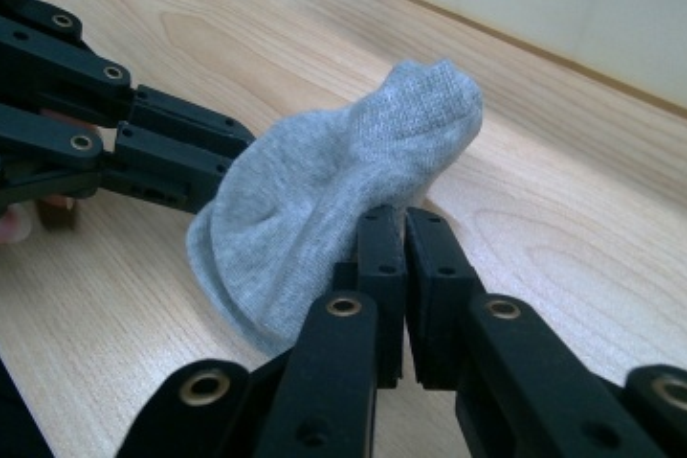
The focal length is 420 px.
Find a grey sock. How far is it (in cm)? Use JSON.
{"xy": [333, 204], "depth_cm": 9.2}
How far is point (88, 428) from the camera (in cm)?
11.8
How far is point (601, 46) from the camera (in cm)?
15.5
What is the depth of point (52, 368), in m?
0.128
